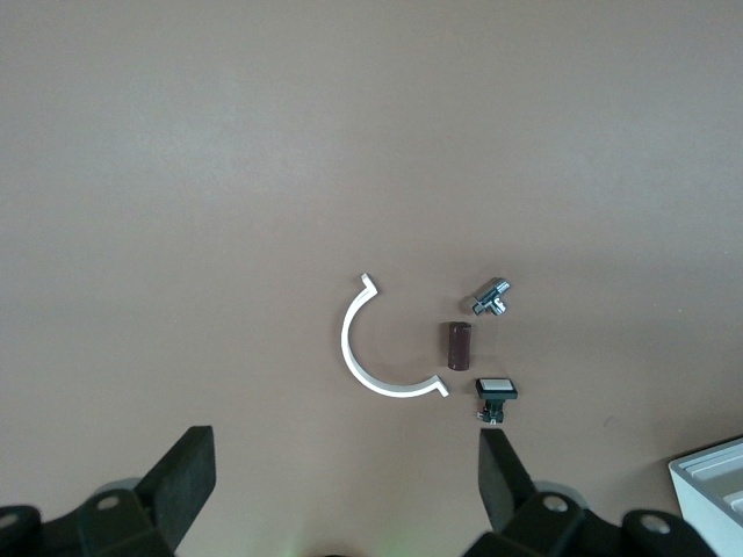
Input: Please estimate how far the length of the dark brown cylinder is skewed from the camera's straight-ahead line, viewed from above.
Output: 1 deg
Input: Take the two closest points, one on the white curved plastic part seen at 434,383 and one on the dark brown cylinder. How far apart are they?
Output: 2 cm
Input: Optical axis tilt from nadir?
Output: 10 deg
